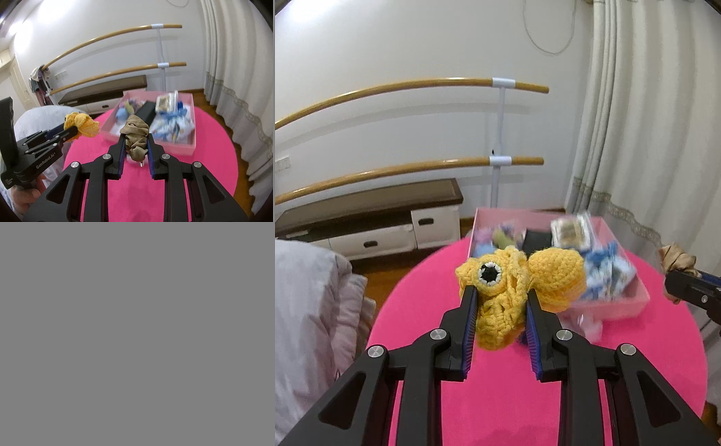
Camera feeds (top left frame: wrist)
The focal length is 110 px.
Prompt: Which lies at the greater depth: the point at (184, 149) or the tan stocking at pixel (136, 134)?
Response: point at (184, 149)

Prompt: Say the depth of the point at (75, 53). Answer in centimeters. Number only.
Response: 128.6

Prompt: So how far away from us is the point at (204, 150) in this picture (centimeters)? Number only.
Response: 24.2

